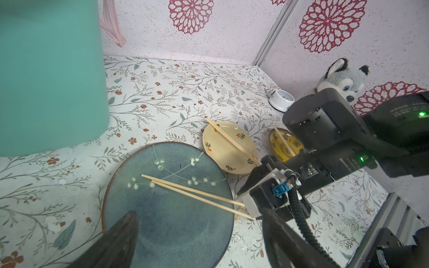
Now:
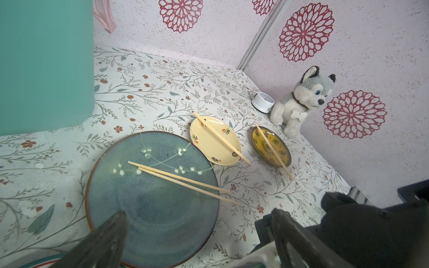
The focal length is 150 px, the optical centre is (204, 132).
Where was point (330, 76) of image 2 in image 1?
[361, 68]
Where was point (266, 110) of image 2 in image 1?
[285, 109]
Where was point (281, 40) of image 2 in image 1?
[301, 30]
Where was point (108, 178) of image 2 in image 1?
[122, 192]
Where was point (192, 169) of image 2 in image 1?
[205, 179]
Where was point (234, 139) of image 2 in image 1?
[249, 144]
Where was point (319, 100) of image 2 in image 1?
[348, 97]
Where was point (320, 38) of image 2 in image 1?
[349, 24]
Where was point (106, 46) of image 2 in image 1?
[120, 55]
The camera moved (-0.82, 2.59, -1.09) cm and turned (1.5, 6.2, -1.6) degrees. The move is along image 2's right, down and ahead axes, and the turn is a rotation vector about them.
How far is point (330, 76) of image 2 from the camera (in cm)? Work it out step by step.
Same point in image 1: (361, 68)
Lens distortion: small
With the camera's turn undone = (361, 68) rotated by (-1.5, -6.2, 1.6) degrees = (331, 82)
Shift in y = 82 − 76 = 6 px, too small to triangulate
Estimated depth ≈ 52.6 cm
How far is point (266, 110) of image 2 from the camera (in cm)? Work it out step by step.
Same point in image 1: (285, 109)
Lens distortion: small
With the camera's turn undone = (285, 109) rotated by (-1.5, -6.2, 1.6) degrees = (265, 116)
Shift in y = 116 − 110 = 6 px, too small to triangulate
Estimated depth ≈ 61.2 cm
